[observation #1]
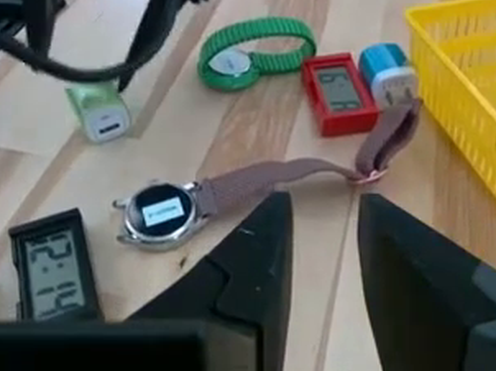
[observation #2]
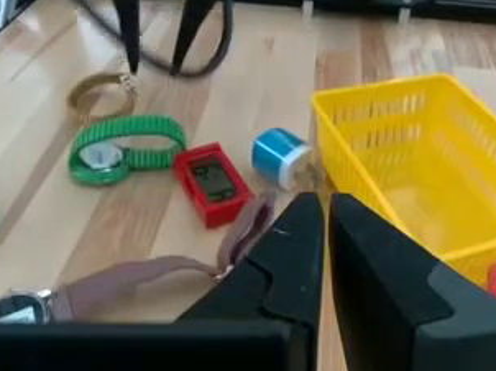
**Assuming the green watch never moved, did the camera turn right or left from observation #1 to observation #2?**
right

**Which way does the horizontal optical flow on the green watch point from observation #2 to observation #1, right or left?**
right

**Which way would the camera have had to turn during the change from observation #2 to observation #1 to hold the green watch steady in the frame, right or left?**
right

